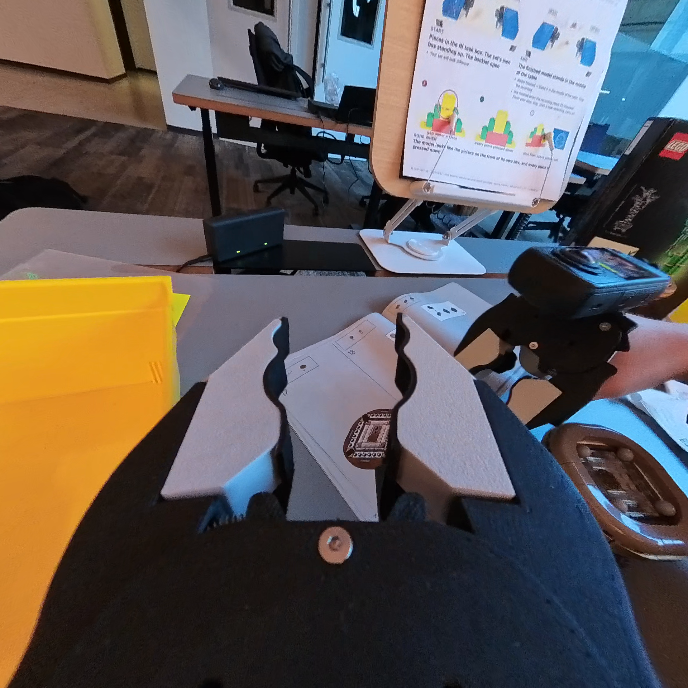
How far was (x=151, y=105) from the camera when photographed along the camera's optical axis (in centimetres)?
411.7

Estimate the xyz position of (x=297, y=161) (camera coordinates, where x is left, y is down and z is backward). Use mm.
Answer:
(363, -1426, -2255)

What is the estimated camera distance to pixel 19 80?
385.8cm

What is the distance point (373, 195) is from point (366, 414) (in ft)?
6.716

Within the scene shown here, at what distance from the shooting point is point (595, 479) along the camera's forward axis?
219 mm

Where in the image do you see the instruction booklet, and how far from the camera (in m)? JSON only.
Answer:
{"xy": [335, 387], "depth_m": 0.295}

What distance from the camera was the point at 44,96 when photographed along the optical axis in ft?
11.609

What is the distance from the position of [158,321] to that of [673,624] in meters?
0.431

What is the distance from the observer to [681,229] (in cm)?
40.6

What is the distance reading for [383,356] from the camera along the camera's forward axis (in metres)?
0.331

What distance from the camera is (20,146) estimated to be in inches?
92.74

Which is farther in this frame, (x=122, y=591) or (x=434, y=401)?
(x=434, y=401)

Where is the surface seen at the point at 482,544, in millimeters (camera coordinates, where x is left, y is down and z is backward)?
(-24, 35, -50)

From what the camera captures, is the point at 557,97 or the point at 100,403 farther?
the point at 557,97

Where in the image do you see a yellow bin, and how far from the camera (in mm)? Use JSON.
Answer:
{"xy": [85, 357], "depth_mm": 225}

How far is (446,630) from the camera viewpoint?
0.041 m

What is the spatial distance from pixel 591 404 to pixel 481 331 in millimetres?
217

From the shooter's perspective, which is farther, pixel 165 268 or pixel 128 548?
pixel 165 268

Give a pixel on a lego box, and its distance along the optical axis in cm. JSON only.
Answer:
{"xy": [648, 193], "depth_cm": 39.4}

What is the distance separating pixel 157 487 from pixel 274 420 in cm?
2.9
